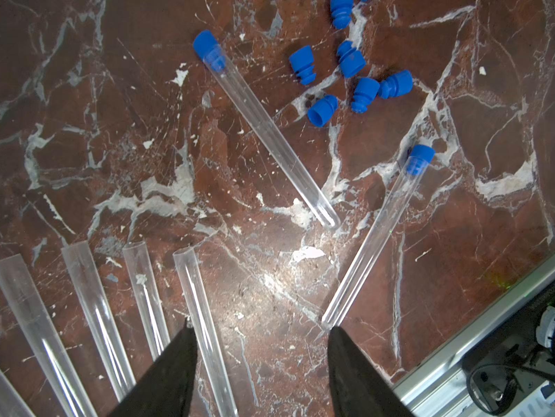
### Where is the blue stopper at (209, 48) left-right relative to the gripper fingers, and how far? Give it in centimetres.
3.4 cm to the left

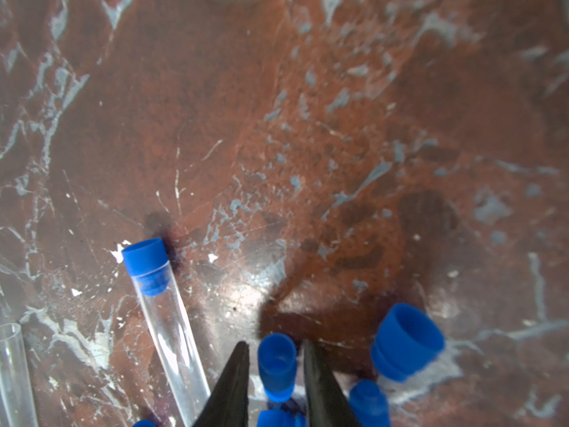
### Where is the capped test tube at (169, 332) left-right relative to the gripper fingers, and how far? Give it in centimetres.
4.9 cm to the left

